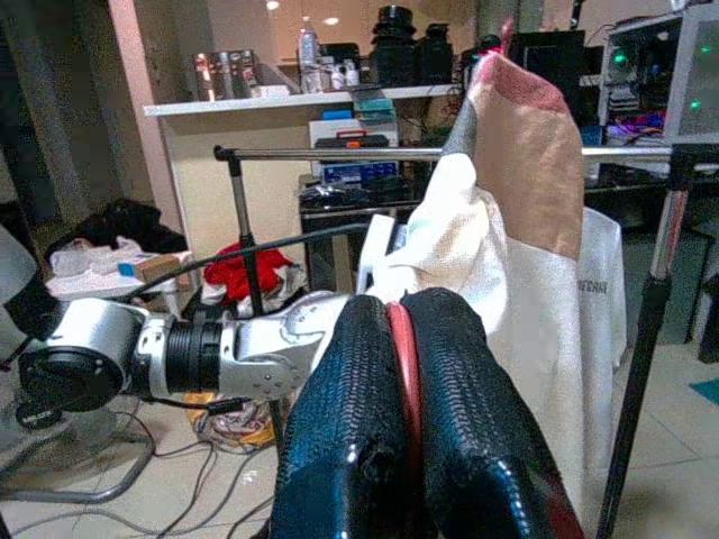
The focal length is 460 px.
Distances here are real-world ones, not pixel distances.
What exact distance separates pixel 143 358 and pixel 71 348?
51mm

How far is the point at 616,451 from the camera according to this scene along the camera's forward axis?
0.732m

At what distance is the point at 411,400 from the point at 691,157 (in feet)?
2.182

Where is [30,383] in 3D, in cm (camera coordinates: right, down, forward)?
(-21.9, 7.9, 29.7)

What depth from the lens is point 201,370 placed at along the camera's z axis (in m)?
0.348

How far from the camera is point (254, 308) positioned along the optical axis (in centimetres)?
90.0

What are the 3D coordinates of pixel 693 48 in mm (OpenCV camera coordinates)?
(817, -528, 1101)

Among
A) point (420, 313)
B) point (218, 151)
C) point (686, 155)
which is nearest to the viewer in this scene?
point (420, 313)

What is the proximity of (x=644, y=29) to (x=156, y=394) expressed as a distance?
147.9 cm

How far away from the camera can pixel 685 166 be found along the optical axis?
0.585 meters

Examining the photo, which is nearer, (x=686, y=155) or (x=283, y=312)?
(x=283, y=312)

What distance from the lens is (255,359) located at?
0.351m

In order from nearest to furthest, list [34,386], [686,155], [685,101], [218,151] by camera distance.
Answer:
[34,386] < [686,155] < [218,151] < [685,101]

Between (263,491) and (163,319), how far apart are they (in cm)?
102.1

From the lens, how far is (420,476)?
63 mm

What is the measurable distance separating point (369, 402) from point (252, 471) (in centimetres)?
137.7

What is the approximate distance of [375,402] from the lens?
2.39 inches

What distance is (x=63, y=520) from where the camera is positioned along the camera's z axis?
3.932 feet

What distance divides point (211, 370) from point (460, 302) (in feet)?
0.994

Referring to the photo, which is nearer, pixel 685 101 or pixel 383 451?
pixel 383 451

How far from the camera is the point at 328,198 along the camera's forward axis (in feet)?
4.233

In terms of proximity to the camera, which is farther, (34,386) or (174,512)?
(174,512)

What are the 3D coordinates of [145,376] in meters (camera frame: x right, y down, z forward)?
(-0.162, 0.085, 0.338)
